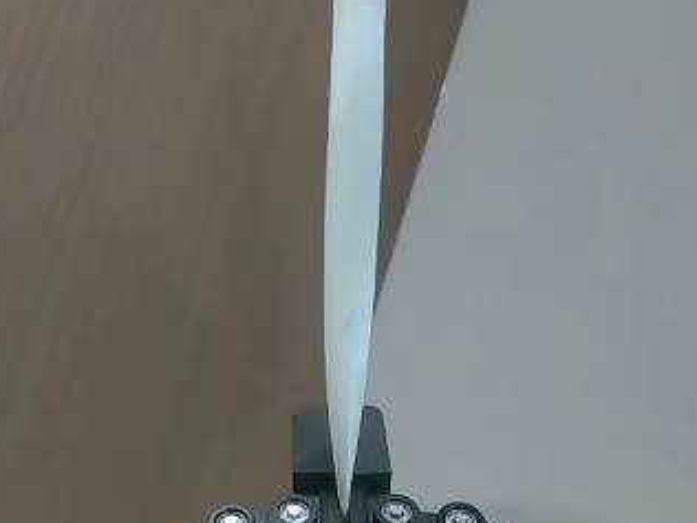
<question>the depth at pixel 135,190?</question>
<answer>I'd say 21 inches.</answer>
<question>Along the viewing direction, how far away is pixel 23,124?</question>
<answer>It's about 18 inches away.</answer>
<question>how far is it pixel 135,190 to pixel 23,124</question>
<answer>Approximately 4 inches.</answer>
